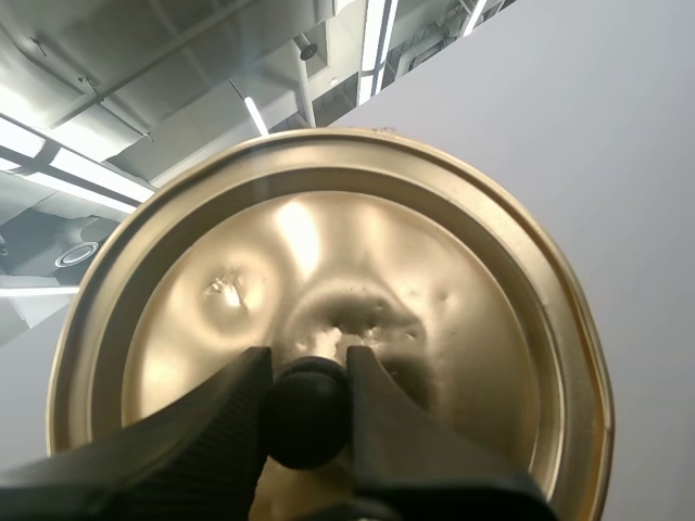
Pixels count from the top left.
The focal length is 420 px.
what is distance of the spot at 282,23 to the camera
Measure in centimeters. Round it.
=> 71 cm
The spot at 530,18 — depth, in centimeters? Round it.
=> 44 cm
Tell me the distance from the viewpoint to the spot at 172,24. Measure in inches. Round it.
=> 24 in
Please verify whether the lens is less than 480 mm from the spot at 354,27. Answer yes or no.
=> no
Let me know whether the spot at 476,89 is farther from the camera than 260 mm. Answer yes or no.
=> yes
